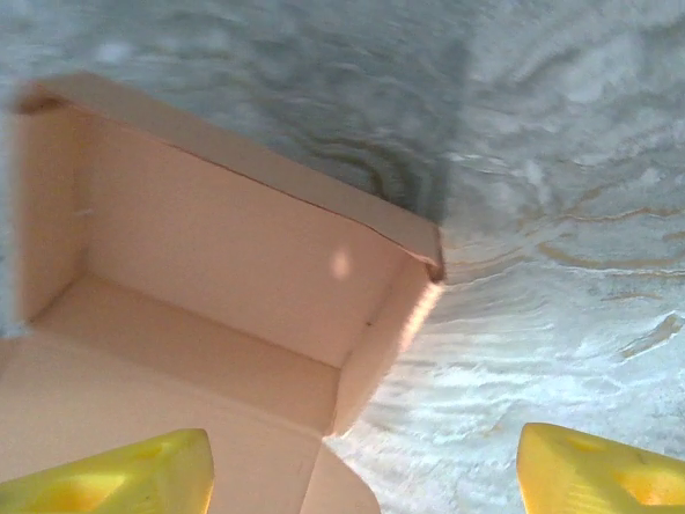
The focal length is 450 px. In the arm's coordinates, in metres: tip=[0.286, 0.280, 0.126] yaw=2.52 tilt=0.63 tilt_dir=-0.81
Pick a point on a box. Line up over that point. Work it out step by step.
Box: pixel (213, 286)
Going straight down, the gripper lands at: (526, 291)
Error right in the picture ≈ -0.133 m
Error up in the picture ≈ -0.009 m
Picture right, in the arm's axes = (cos(yaw), sin(yaw)) = (cos(2.52), sin(2.52)) = (-0.813, 0.582)
Picture up, in the arm's axes = (-sin(yaw), cos(yaw)) = (-0.582, -0.813)
Move = error right × picture right + error up × picture up = -0.133 × (-0.813, 0.582) + (-0.009) × (-0.582, -0.813) = (0.113, -0.070) m
Target = tip + move = (0.286, 0.280) + (0.113, -0.070) = (0.399, 0.210) m
Distance to move = √(0.113² + (-0.070)²) = 0.133 m
Lined up before moving (within 0.02 m)? 0.133 ≥ 0.02, so no
